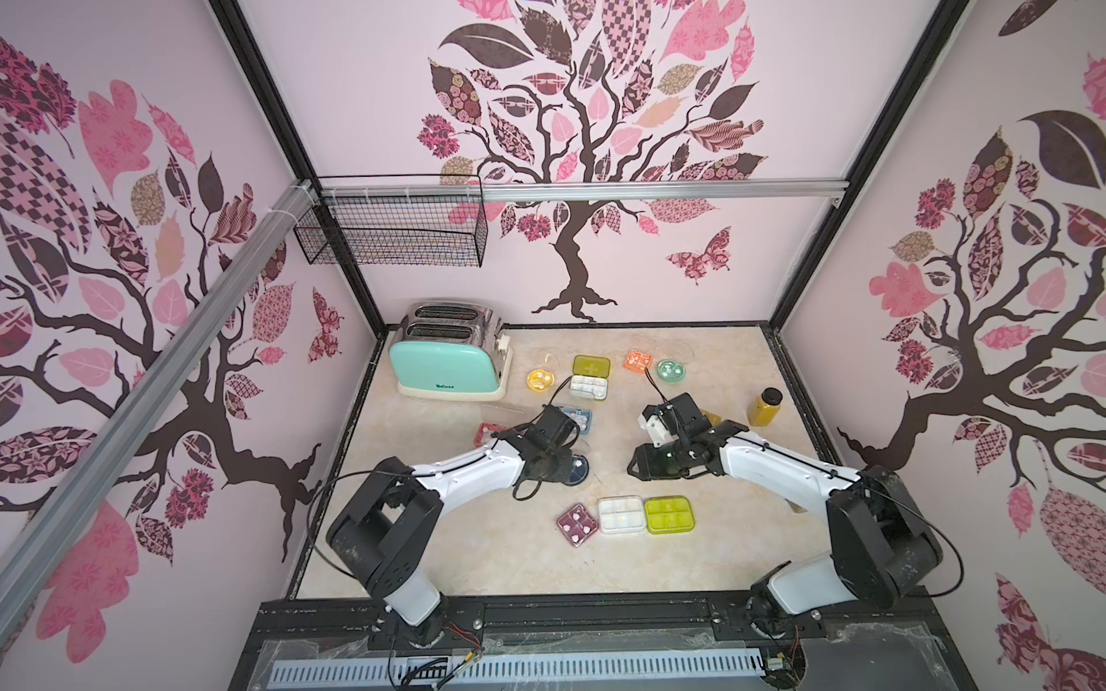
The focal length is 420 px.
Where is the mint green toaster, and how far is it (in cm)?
(450, 351), 97.8 cm
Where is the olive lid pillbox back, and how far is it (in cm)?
(589, 379), 110.3 cm
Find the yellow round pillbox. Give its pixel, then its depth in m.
(540, 380), 1.096 m
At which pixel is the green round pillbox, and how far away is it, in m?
(669, 370), 1.127 m
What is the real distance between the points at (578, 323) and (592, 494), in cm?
53.9
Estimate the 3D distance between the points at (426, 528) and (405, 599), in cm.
17.8
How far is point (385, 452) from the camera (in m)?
0.976
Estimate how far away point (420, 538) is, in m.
0.463
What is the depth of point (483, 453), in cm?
58.3
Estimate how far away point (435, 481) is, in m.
0.494
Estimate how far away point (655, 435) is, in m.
0.828
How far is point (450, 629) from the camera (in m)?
0.734
